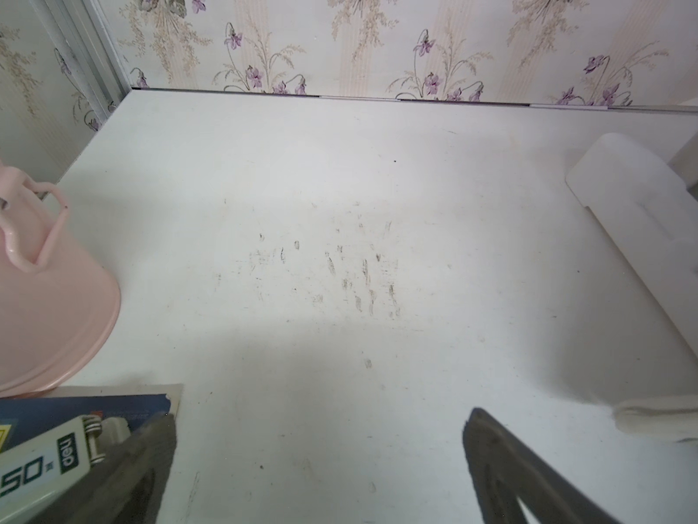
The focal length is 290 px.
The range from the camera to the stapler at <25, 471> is 9.8 cm.
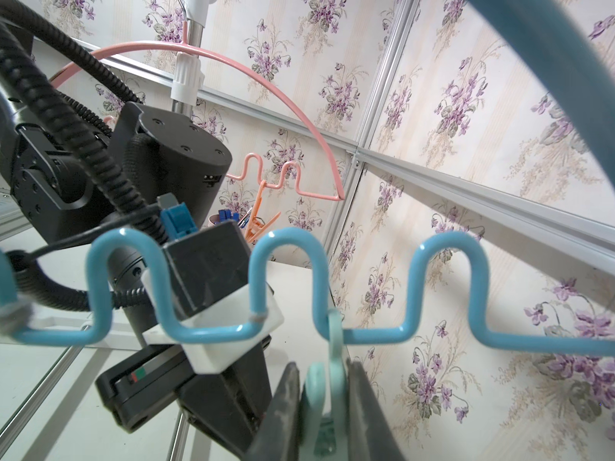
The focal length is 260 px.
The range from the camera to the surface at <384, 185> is 64.0 cm.
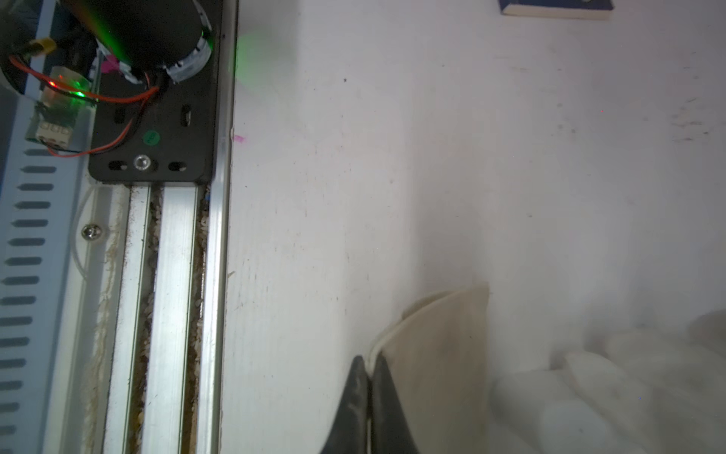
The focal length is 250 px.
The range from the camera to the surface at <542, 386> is 17.0 cm.
